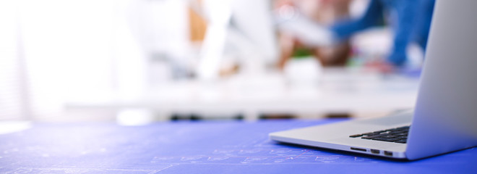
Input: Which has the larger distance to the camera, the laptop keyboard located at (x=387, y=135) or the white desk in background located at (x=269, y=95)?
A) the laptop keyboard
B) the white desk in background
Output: B
